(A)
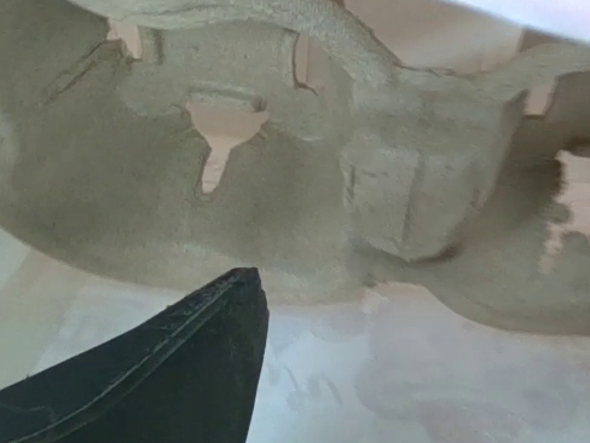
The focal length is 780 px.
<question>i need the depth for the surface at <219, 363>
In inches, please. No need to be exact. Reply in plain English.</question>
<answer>5 in or so.</answer>
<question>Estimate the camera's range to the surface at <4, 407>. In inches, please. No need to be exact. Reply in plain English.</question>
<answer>Somewhere near 4 in.</answer>
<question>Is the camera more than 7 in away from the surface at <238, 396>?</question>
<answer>No</answer>
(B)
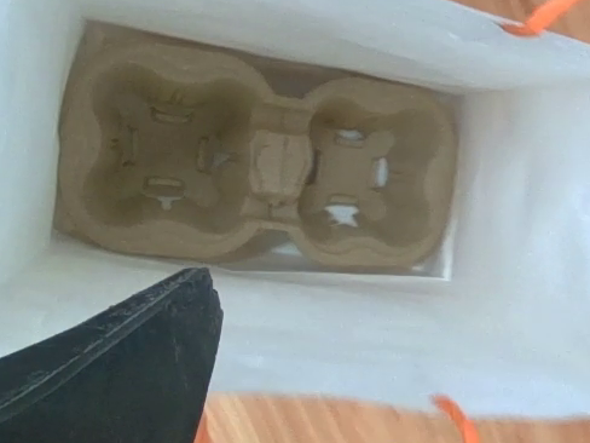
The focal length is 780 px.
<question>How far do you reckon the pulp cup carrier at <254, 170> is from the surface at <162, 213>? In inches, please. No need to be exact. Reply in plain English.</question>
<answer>~2 in</answer>
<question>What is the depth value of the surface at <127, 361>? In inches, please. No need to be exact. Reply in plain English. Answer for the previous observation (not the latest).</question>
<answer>Roughly 4 in from the viewpoint.</answer>
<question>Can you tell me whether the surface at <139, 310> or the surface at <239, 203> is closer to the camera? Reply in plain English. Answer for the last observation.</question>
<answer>That would be the surface at <139, 310>.</answer>
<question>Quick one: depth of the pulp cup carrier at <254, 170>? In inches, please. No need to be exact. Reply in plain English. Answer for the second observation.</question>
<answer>16 in, roughly.</answer>
